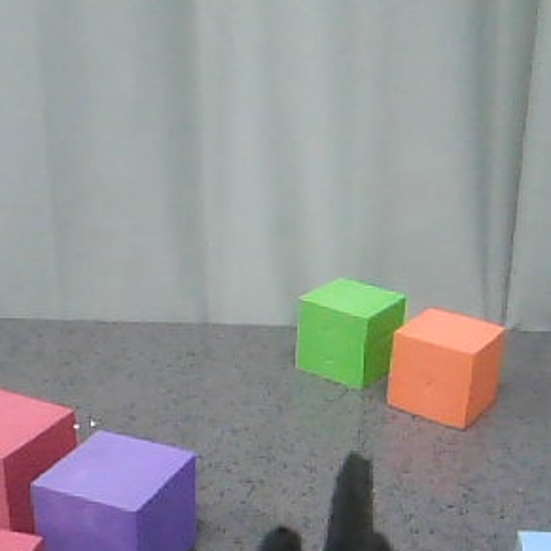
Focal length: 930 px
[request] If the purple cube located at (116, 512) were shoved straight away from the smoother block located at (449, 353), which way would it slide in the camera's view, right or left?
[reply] Left
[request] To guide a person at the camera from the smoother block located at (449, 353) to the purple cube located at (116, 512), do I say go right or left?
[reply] Left
